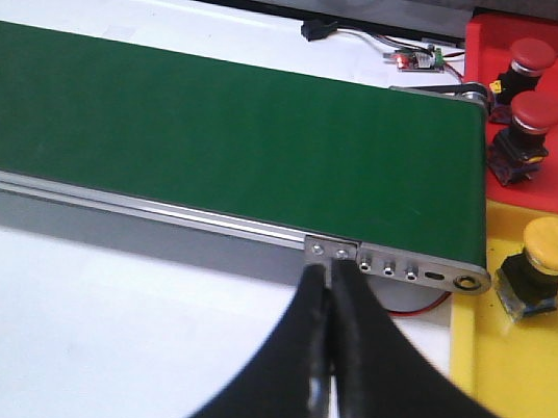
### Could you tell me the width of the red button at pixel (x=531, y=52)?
1.4 inches

